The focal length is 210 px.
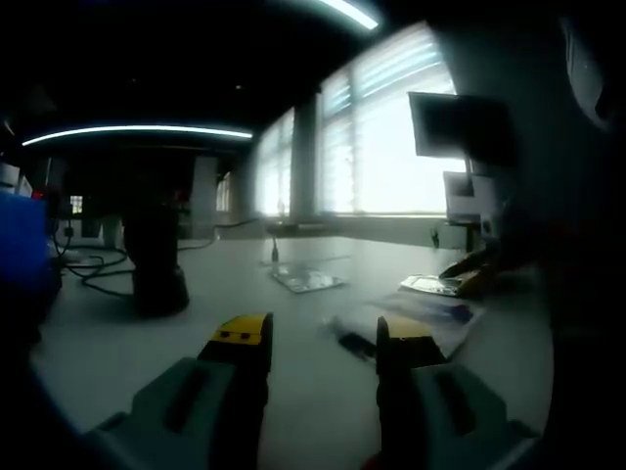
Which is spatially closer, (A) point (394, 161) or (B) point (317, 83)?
(A) point (394, 161)

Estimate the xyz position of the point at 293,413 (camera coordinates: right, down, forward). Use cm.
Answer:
(-1.9, 13.0, 11.3)

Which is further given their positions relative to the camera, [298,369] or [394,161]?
[394,161]

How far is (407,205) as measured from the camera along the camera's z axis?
1.601 metres

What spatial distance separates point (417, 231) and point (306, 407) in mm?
1609

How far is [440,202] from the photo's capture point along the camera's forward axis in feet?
4.440

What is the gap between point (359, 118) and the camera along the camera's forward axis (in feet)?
6.338

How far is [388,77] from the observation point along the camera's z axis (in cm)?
150.4

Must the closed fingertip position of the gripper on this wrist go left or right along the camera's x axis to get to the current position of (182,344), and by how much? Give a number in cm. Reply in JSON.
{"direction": "left", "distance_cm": 16.2}

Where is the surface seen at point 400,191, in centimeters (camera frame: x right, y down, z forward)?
(70.0, -40.5, 164.9)

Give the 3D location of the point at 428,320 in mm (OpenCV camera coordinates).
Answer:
(151, 113, 240)

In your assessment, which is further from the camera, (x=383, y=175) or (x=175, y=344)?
(x=383, y=175)

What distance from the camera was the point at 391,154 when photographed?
1.661m

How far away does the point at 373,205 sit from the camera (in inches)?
75.41

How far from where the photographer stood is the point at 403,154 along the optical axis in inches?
61.53

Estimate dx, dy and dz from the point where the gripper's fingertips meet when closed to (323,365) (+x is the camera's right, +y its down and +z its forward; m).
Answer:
(0.007, 0.076, 0.054)

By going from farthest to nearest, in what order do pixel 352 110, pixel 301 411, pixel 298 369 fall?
pixel 352 110 > pixel 298 369 > pixel 301 411

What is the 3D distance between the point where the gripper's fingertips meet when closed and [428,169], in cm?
164.2

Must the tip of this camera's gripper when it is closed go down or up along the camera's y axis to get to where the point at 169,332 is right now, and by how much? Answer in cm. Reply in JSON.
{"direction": "down", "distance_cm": 7.3}

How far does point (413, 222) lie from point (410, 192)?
25.7 cm

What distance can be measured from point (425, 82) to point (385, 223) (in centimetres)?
136.1

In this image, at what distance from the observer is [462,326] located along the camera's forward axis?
0.673 feet

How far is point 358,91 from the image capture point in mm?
1868

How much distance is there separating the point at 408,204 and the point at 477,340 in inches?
62.20

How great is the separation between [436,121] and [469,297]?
0.881 metres

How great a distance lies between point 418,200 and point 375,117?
959 millimetres

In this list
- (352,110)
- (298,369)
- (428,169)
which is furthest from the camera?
(352,110)
